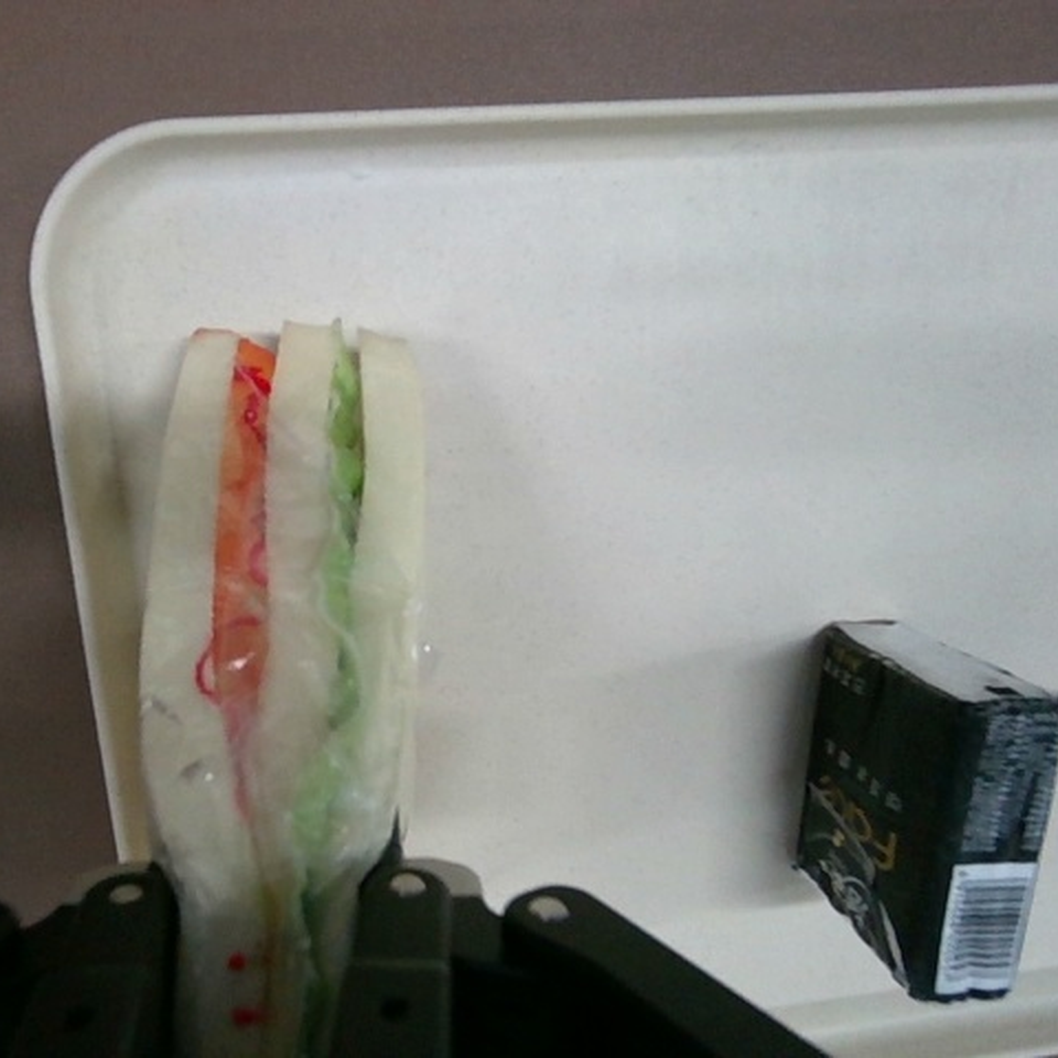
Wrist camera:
the small black box estimated length:
3.0 inches
depth of the small black box:
7.2 inches
